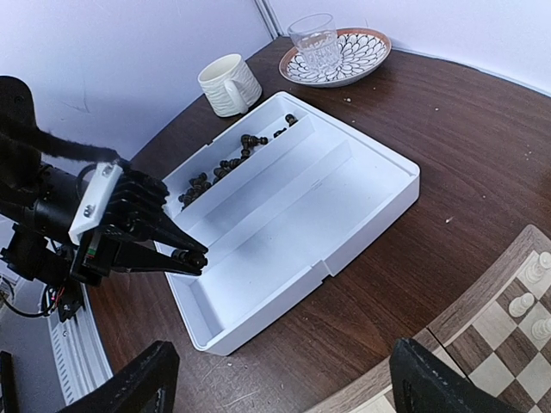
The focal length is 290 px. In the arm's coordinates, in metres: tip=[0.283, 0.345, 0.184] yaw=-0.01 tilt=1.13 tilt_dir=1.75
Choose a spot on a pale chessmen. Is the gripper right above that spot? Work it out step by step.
Pale chessmen: at (519, 305)
Spot straight below the gripper: (352, 380)
Offset right in the image ≈ 0.146 m
Offset up in the image ≈ 0.026 m
Image right, in the arm's axes = (cos(yaw), sin(yaw)) = (cos(-0.01), sin(-0.01)) = (1.000, -0.010)
Image up, in the arm's axes = (-sin(yaw), cos(yaw)) = (0.010, 1.000)
Move = offset right × image right + offset up × image up = 0.146 × (1.000, -0.010) + 0.026 × (0.010, 1.000) = (0.146, 0.025) m
Goal = tip + move = (0.283, 0.345) + (0.146, 0.025) = (0.429, 0.370) m
Distance to move = √(0.146² + 0.025²) = 0.148 m
Lined up (within 0.02 m)? 0.148 ≥ 0.02, so no
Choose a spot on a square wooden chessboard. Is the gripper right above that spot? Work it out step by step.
Square wooden chessboard: at (491, 348)
Spot straight below the gripper: (352, 380)
Offset right in the image ≈ 0.115 m
Offset up in the image ≈ 0.001 m
Image right, in the arm's axes = (cos(yaw), sin(yaw)) = (cos(-0.01), sin(-0.01)) = (1.000, -0.010)
Image up, in the arm's axes = (-sin(yaw), cos(yaw)) = (0.010, 1.000)
Move = offset right × image right + offset up × image up = 0.115 × (1.000, -0.010) + 0.001 × (0.010, 1.000) = (0.115, 0.000) m
Goal = tip + move = (0.283, 0.345) + (0.115, 0.000) = (0.398, 0.345) m
Distance to move = √(0.115² + 0.000²) = 0.115 m
Lined up (within 0.02 m)? 0.115 ≥ 0.02, so no
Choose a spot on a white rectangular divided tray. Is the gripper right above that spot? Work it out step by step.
White rectangular divided tray: at (291, 215)
Spot straight below the gripper: (352, 380)
Offset right in the image ≈ -0.051 m
Offset up in the image ≈ 0.189 m
Image right, in the arm's axes = (cos(yaw), sin(yaw)) = (cos(-0.01), sin(-0.01)) = (1.000, -0.010)
Image up, in the arm's axes = (-sin(yaw), cos(yaw)) = (0.010, 1.000)
Move = offset right × image right + offset up × image up = -0.051 × (1.000, -0.010) + 0.189 × (0.010, 1.000) = (-0.049, 0.190) m
Goal = tip + move = (0.283, 0.345) + (-0.049, 0.190) = (0.234, 0.535) m
Distance to move = √((-0.049)² + 0.190²) = 0.196 m
Lined up (within 0.02 m)? 0.196 ≥ 0.02, so no
